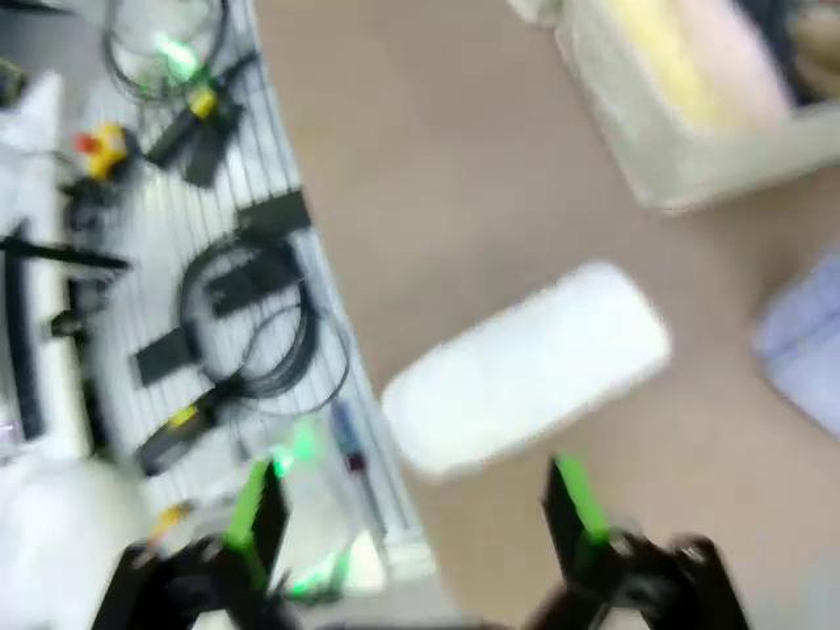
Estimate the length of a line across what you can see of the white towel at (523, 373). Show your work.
Actual size ≈ 21.4 cm
Endpoints: (396, 444), (650, 303)
Apparent size = √((650 - 396)² + (444 - 303)²) = 291 px
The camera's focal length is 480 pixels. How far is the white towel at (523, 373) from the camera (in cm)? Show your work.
Distance from the camera = focal length · actual size / apparent size = 480 · 21.4 / 291 = 35.3 cm
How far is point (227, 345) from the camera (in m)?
0.624
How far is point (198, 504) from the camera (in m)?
0.619
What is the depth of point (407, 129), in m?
0.431
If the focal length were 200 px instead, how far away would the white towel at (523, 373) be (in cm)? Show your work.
Distance from the camera = focal length · actual size / apparent size = 200 · 21.4 / 291 = 14.7 cm
